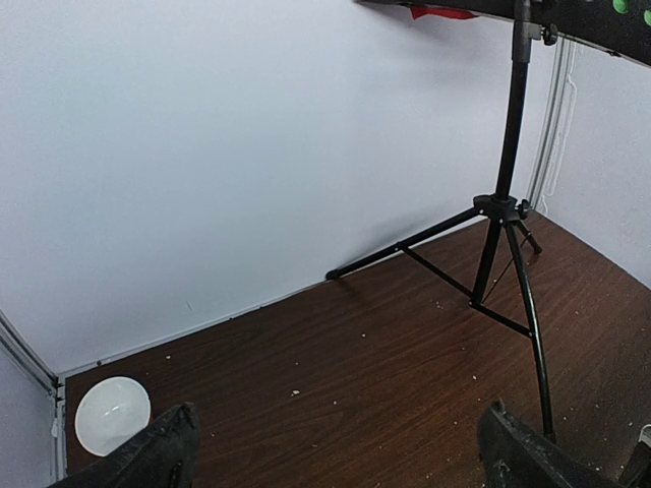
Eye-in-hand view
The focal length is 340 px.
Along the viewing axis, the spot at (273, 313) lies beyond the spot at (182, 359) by 8 cm.
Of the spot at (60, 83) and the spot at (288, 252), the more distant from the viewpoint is the spot at (288, 252).
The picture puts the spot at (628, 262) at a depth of 63 cm.
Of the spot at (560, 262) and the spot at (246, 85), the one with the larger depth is the spot at (560, 262).
